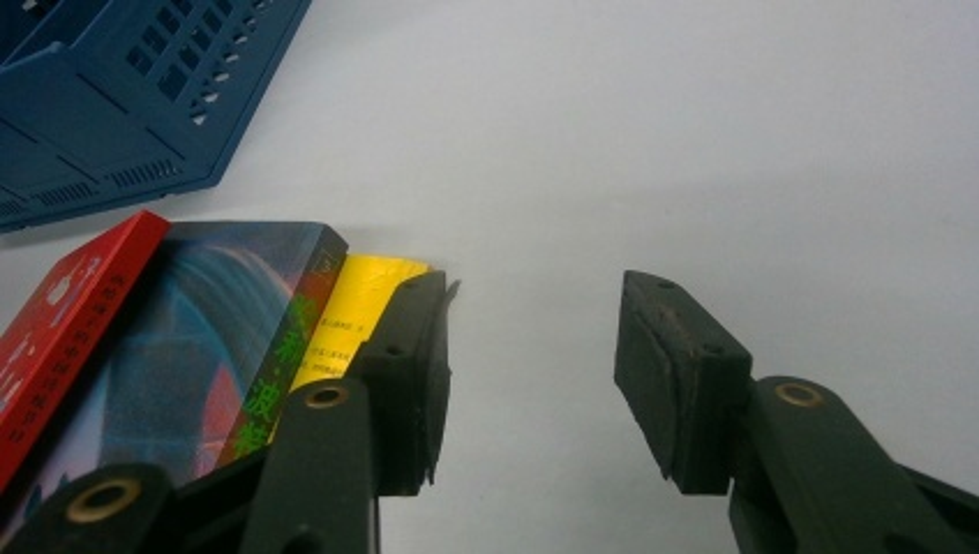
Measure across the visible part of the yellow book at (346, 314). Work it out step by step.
Actual span ≈ 5.5 cm
Endpoints: (294, 380), (390, 259)
Span in pixels = √((390 - 294)² + (380 - 259)²) = 154 px
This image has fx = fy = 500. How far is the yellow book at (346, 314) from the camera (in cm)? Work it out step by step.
Distance from the camera = focal length · actual span / span in pixels = 500 · 5.5 / 154 = 17.9 cm
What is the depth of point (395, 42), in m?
0.31
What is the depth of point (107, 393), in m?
0.18
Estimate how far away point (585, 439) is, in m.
0.14
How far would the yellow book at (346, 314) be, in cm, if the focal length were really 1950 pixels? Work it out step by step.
Distance from the camera = focal length · actual span / span in pixels = 1950 · 5.5 / 154 = 69.6 cm
